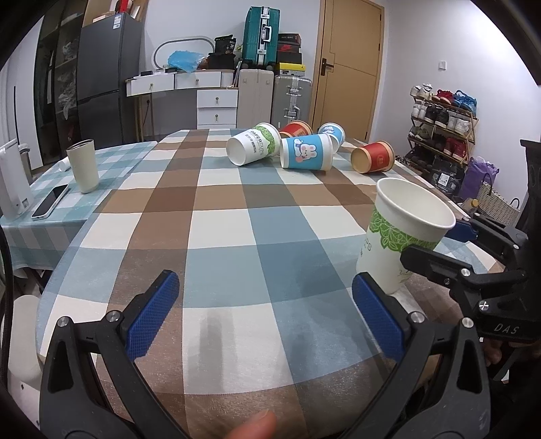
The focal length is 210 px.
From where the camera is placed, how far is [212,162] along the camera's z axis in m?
0.365

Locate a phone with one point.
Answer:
(51,201)

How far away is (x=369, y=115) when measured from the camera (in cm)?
235.1

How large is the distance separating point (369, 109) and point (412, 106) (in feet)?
2.223

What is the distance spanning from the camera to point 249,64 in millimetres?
1463

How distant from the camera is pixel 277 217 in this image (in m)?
0.239

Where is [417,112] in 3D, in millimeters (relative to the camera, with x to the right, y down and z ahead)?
(1421, -930, 1388)

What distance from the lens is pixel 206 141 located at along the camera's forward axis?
0.490m

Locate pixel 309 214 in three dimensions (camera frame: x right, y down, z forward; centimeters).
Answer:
(5.3, 0.3, 24.9)

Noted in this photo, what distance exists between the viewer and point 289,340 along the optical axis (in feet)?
0.392

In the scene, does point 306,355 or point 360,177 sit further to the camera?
point 360,177

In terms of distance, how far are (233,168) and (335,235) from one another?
0.212 meters

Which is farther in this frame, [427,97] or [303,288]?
[427,97]

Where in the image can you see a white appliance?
[11,184]

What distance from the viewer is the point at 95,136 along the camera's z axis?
1.357m

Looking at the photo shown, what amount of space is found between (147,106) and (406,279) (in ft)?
7.900

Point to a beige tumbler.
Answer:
[82, 165]

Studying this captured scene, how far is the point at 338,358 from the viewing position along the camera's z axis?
10.7 centimetres

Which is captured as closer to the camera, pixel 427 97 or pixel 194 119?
pixel 427 97

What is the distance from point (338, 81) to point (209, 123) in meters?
1.641
